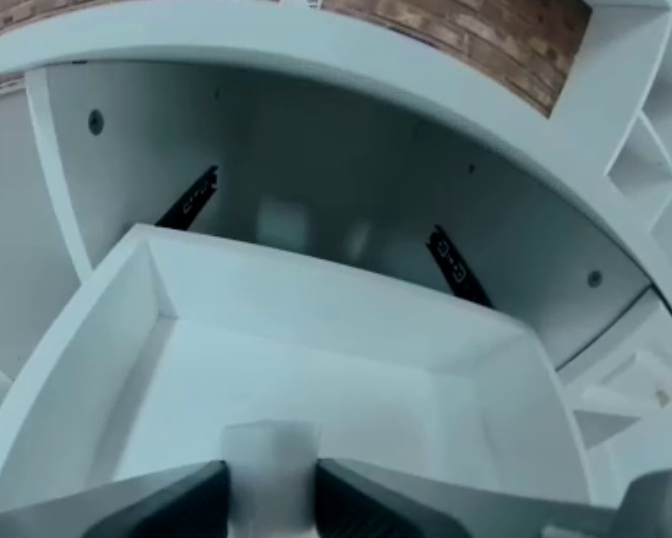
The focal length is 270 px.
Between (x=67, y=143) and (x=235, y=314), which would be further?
(x=235, y=314)

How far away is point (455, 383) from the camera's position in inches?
8.59

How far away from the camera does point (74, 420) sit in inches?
2.86

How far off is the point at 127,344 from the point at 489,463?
279 millimetres

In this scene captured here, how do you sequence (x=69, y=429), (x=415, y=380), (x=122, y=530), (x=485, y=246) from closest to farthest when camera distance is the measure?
(x=122, y=530), (x=69, y=429), (x=415, y=380), (x=485, y=246)

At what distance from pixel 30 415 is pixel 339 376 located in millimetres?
181

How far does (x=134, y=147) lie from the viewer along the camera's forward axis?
0.143 m

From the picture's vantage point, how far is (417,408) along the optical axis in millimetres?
187

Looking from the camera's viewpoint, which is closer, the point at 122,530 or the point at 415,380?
the point at 122,530

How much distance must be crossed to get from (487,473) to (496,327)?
0.369ft

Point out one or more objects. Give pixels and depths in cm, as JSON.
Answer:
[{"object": "open white desk drawer", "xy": [73, 364], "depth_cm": 7.6}]

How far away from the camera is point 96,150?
0.108 m

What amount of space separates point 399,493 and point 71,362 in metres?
0.145

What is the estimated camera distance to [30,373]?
0.187ft

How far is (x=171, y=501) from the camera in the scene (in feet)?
0.157

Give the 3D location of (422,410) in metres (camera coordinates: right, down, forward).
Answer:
(0.070, 0.103, 0.187)

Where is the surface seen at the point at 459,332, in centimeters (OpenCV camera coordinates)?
(9.2, 4.3, 19.4)

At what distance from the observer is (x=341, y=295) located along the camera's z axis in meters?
0.168
